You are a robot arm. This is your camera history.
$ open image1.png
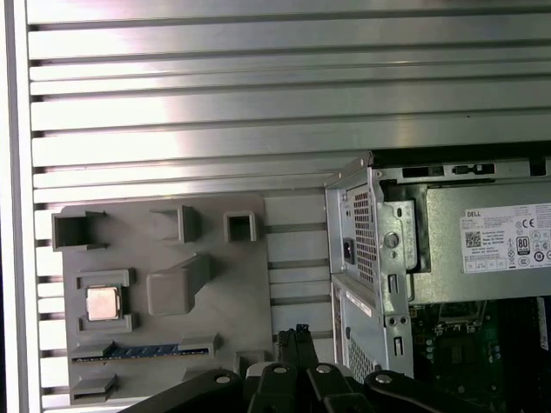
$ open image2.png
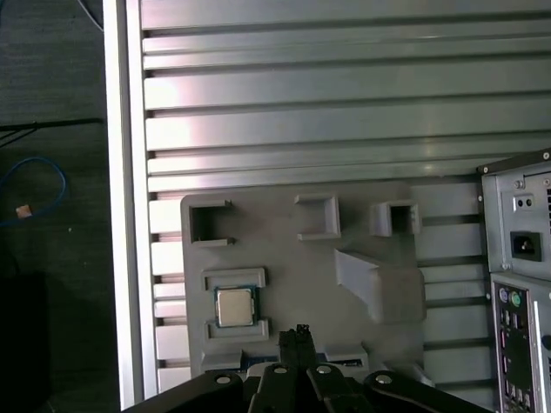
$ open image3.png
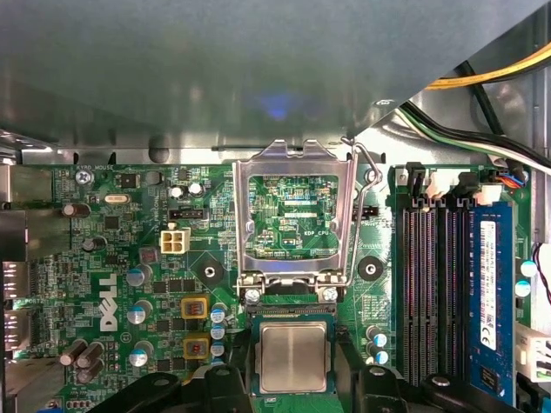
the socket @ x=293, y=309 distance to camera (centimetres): 15.4
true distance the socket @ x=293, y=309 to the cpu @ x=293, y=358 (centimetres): 2.2
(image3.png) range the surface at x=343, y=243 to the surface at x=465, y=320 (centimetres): 6.9
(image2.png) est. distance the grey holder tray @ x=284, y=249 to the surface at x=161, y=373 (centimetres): 16.6
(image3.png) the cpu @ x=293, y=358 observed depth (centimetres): 15.2
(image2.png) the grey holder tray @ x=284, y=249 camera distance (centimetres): 32.2
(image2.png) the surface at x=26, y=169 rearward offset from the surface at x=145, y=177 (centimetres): 84.9
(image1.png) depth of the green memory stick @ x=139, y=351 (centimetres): 35.1
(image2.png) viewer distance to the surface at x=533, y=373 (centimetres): 27.1
